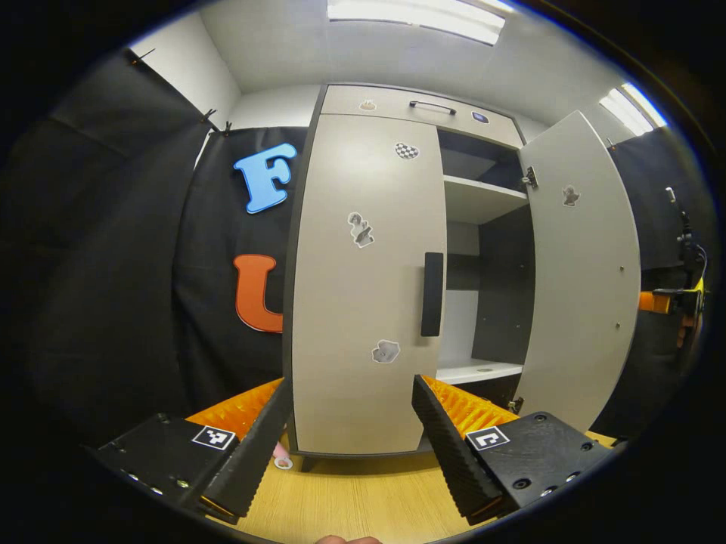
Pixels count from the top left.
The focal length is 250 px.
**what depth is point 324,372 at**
Around 34.9 cm.

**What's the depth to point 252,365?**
Around 78.9 cm.

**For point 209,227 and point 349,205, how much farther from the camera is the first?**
Around 40.1 cm.

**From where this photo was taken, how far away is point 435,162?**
Around 39.1 cm.

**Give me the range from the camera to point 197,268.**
Around 74.7 cm.

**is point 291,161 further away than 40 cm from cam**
Yes.

